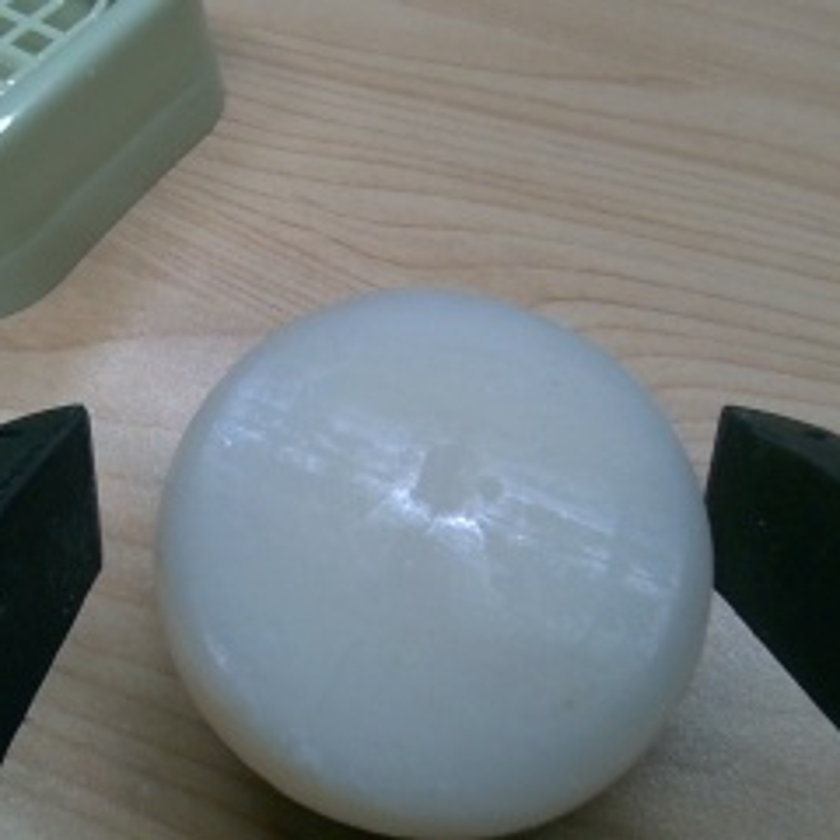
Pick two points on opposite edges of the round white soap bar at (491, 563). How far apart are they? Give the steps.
Real size ≈ 6.2 cm
Edge pixels: (162, 563), (708, 563)
Size in the image = 708 - 162 = 546 px
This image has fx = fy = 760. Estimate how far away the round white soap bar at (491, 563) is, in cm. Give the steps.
Distance from the camera = focal length * real size / size in the image = 760 * 6.2 / 546 = 8.6 cm
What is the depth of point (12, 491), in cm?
7.3
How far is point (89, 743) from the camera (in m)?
0.108
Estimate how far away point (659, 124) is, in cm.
16.5
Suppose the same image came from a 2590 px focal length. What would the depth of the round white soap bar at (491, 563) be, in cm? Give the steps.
Distance from the camera = focal length * real size / size in the image = 2590 * 6.2 / 546 = 29.4 cm
